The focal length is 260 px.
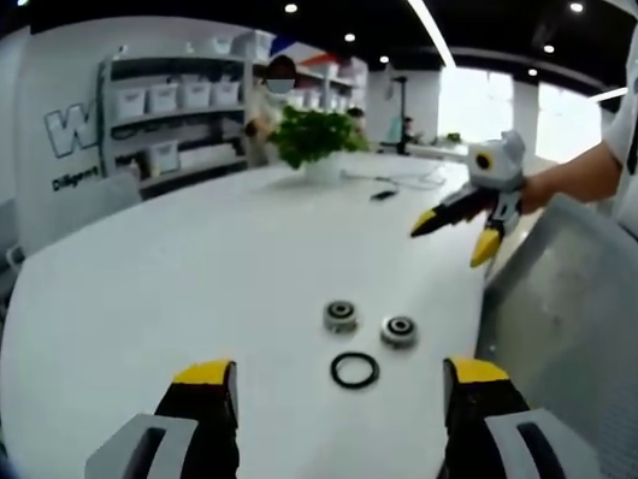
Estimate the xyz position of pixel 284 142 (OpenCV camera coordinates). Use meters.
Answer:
(-0.129, -0.353, 0.884)

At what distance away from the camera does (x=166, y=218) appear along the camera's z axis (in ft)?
2.286

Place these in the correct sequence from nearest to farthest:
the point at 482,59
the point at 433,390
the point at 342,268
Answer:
the point at 433,390
the point at 342,268
the point at 482,59

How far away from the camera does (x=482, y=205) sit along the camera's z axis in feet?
1.007

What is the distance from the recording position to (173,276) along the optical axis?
1.319 feet

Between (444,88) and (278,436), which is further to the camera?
(444,88)

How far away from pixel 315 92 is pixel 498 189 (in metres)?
3.662

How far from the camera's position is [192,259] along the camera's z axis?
0.458 meters

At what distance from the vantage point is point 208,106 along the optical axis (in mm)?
1955

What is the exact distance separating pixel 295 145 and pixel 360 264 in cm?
61.0

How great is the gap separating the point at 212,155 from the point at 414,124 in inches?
156.17

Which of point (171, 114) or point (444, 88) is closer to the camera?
point (171, 114)

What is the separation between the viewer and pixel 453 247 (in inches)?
18.47

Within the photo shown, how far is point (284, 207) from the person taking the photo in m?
0.722

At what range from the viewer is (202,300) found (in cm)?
34.4

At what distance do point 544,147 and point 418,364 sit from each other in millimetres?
5376

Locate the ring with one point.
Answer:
(355, 370)

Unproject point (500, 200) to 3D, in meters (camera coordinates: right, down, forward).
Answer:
(0.233, -0.052, 0.269)
